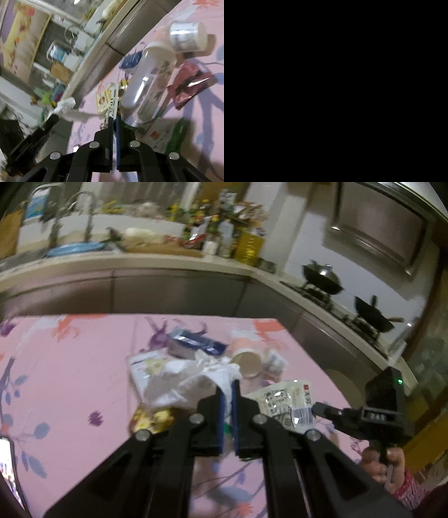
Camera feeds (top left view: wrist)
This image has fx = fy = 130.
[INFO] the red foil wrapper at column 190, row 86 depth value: 17.9 cm
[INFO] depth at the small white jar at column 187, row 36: 16.6 cm
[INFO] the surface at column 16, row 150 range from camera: 15.2 cm
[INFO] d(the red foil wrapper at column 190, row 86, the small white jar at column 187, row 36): 8.4 cm
